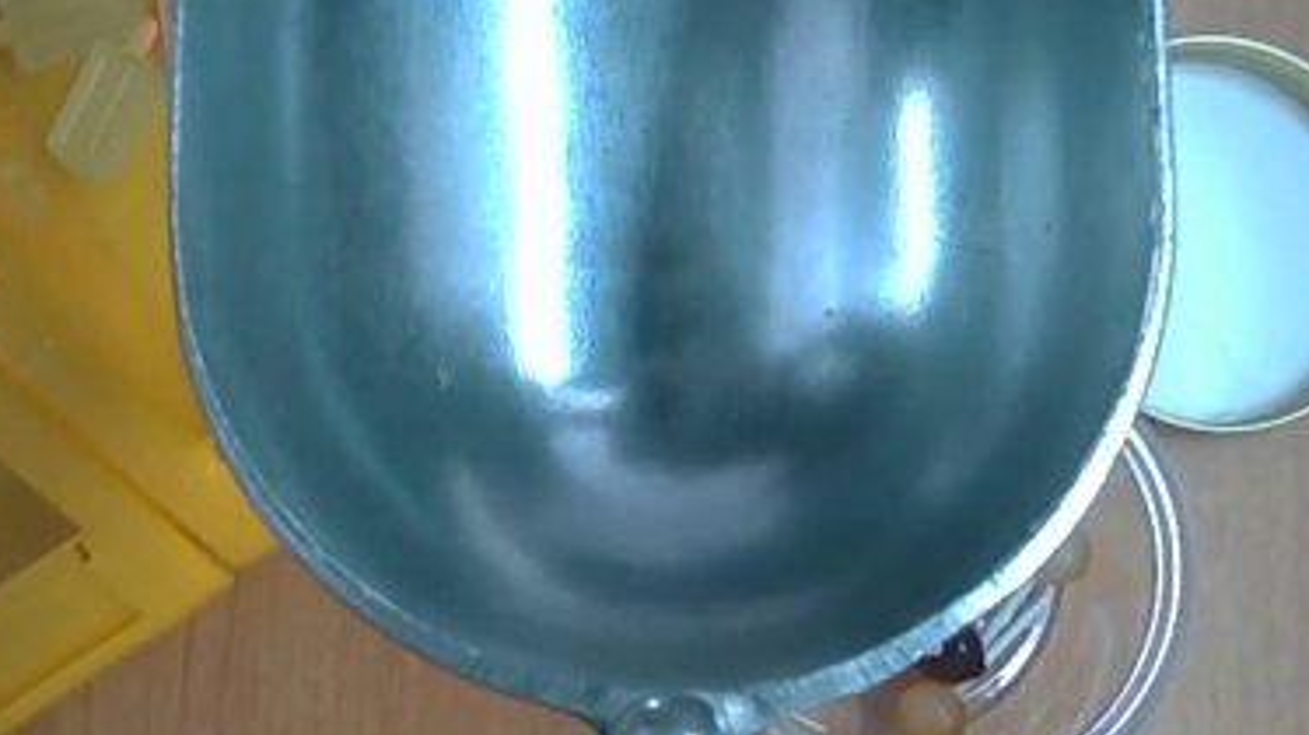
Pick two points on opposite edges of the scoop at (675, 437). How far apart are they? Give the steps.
True size: about 5.1 cm
Edges: (218, 437), (1121, 437)
Size in pixels = 1121 - 218 = 903 px
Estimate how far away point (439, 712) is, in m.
0.285
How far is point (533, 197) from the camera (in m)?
0.101
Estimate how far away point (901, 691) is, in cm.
28.4
